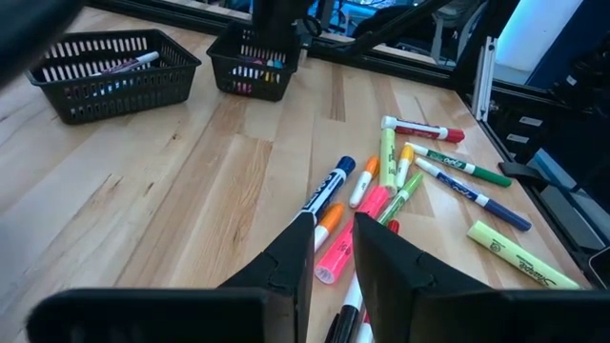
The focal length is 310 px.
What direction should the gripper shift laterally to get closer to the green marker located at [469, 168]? right
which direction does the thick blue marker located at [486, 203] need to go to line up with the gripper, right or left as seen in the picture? left
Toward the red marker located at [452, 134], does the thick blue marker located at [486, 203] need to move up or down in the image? up
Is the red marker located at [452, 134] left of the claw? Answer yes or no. no
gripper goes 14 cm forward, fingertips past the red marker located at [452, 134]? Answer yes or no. no
